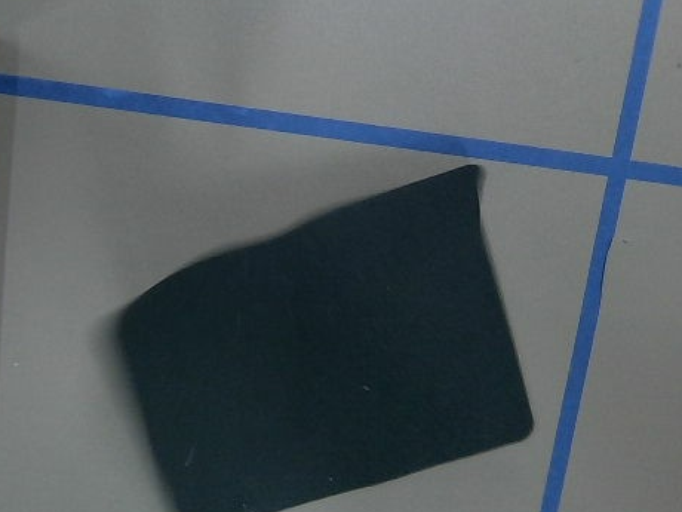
[request] I want to know how far the black mat seen at (329,352) is from the camera. In inches, please.
[reply] approximately 14.6 inches
[request] Let me know the depth of pixel (126,304). In inches, please.
[reply] approximately 14.0 inches
[request] Judging from the image, how far is pixel (39,297) from the black mat seen at (329,352) in inches?
[reply] approximately 6.1 inches
[request] How far is pixel (500,23) from pixel (98,212) in inches?
[reply] approximately 8.9 inches
[request] i need the depth for pixel (681,367)
In inches, please.
[reply] approximately 15.5 inches
[request] Determine the distance from pixel (593,258) to pixel (126,304). In inches, please.
[reply] approximately 9.8 inches
[request] Is pixel (593,258) out past 6.6 inches from the camera? Return a boolean.
[reply] true
[request] How far into the scene is pixel (98,212), counting from the camera in inches?
[reply] approximately 13.6 inches
